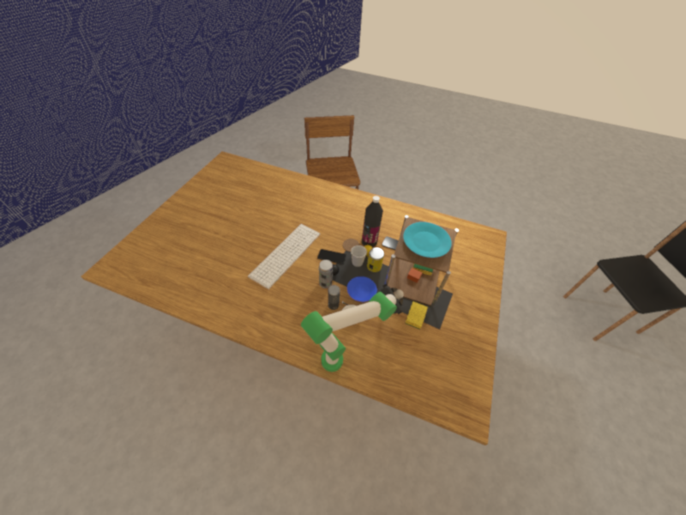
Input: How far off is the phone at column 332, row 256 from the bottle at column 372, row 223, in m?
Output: Around 0.27 m.
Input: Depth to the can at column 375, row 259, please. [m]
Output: Around 1.57 m.
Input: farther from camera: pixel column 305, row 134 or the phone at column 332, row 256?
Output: Pixel column 305, row 134.
